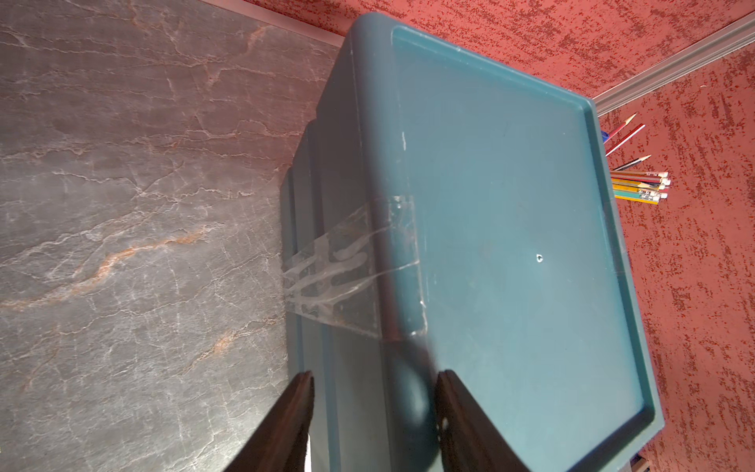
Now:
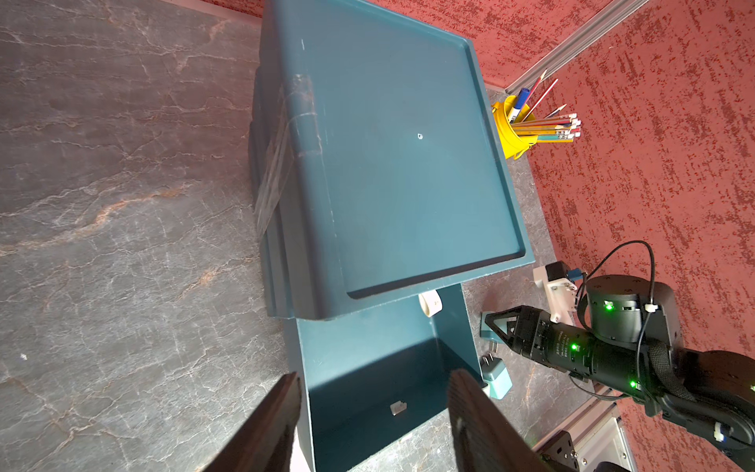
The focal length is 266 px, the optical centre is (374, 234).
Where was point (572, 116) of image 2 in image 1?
[660, 173]
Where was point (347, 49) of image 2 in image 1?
[456, 134]
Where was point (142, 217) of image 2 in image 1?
[152, 269]
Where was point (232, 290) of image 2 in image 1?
[249, 359]
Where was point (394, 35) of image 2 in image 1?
[510, 103]
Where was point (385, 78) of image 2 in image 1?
[499, 173]
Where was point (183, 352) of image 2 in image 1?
[187, 438]
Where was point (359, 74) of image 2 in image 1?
[470, 171]
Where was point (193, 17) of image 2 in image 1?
[230, 21]
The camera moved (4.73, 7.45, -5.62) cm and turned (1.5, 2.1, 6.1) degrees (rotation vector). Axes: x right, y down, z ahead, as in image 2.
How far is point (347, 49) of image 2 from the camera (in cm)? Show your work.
In image 1: (456, 134)
Lens distortion: small, but non-square pixels can throw off triangulation
Depth ≈ 18.1 cm
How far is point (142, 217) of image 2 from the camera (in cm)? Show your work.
In image 1: (152, 269)
Lens distortion: small
With the camera's turn undone = (152, 269) rotated by (-1.5, -2.1, -6.1) degrees = (139, 302)
Disparity in y = 302 - 217 = 85 px
Pixels from centre = 302 - 234 = 68 px
Depth = (focal length × move down - pixels from centre × move ahead) / disparity = (266 × 7.45 - 68 × (-5.62)) / 85 = (1981.7 - (-382.16)) / 85 = 2363.86 / 85 = 27.8 cm
